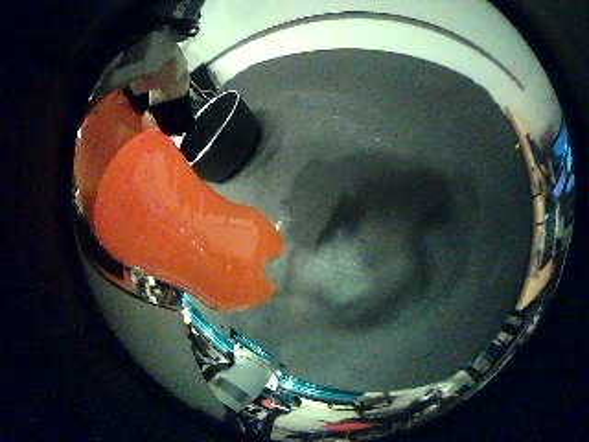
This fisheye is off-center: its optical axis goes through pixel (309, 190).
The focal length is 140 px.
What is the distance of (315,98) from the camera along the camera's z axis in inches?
12.20

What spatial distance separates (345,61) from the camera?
1.203ft

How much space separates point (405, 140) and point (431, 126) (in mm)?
81

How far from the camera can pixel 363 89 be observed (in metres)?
0.292

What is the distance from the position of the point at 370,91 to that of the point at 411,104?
99mm

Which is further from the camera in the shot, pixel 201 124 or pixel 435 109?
pixel 201 124

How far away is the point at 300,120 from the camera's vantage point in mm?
289

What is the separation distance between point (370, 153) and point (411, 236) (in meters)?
0.143

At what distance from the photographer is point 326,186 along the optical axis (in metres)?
0.220

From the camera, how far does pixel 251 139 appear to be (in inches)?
10.63

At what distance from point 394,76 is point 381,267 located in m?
0.448

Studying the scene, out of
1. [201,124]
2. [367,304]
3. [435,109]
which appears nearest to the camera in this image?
[367,304]

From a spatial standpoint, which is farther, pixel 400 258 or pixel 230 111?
pixel 230 111

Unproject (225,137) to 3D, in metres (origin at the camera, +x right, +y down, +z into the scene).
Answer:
(-0.166, -0.080, 0.209)

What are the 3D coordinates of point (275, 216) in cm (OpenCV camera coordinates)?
(-7.4, 5.4, 22.1)

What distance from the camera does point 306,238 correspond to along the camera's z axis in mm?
197

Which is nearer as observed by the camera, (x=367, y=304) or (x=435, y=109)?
(x=367, y=304)

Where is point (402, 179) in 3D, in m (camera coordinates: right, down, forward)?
(0.126, -0.005, 0.198)

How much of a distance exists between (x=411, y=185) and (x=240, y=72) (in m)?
0.919

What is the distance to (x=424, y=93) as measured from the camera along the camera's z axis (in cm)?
25.8

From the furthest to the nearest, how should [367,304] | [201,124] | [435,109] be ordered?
[201,124]
[435,109]
[367,304]

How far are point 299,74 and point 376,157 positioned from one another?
15.22 inches

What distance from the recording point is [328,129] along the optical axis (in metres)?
0.263
